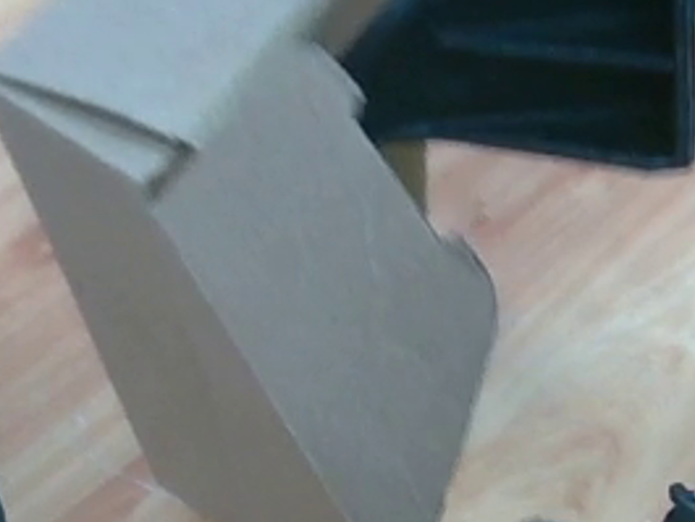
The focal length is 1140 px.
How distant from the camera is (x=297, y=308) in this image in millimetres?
209

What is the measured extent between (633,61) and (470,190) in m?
0.237

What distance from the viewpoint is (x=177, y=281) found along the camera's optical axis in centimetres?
21.1

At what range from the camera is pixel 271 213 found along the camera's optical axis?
0.688 ft

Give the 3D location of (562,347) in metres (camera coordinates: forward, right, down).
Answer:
(0.417, 0.079, 0.033)

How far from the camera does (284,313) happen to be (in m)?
0.208

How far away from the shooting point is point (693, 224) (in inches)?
18.13

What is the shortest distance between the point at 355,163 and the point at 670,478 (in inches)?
8.89

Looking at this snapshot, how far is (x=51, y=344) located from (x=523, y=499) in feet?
0.559

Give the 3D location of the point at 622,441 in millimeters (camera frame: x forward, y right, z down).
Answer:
(397, 97, 65)

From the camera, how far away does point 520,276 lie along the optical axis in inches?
17.08

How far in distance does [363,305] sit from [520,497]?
0.613 ft

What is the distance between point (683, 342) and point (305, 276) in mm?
255

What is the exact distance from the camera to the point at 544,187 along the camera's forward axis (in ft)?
1.514

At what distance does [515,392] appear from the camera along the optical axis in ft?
1.324

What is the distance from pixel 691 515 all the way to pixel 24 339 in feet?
0.981

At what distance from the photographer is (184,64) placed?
0.212 metres

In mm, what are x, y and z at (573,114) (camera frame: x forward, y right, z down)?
(232, 45, -29)
